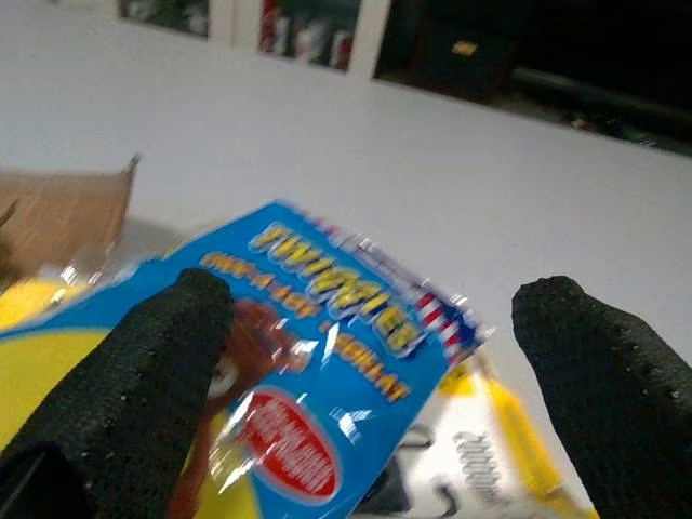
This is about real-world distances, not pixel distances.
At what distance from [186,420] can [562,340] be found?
7.0 cm

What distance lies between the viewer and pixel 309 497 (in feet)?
0.33

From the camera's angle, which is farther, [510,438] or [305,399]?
[510,438]

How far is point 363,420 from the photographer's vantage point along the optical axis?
0.12m

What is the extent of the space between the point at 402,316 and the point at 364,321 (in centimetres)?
1.4

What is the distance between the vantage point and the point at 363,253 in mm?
161

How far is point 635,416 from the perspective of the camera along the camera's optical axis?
6.5cm

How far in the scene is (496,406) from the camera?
0.17 m

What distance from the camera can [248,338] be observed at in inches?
4.82

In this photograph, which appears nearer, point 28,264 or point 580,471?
point 580,471

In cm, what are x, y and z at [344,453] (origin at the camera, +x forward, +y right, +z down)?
(10.8, 0.0, 5.0)

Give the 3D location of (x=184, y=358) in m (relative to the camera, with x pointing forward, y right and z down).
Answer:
(0.075, -0.027, 0.018)

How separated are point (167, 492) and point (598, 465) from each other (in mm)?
70

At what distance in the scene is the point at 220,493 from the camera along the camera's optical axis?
0.10 meters

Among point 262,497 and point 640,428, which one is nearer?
point 640,428

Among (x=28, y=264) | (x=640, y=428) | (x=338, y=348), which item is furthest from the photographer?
(x=28, y=264)

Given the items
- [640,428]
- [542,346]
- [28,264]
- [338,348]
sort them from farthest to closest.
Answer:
[28,264] > [338,348] > [542,346] > [640,428]

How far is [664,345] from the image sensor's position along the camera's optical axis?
7.0 centimetres

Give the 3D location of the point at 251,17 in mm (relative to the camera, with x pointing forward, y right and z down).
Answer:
(1067, -230, -574)

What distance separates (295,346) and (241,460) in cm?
3.3

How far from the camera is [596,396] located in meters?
0.07

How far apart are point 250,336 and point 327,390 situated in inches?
1.03
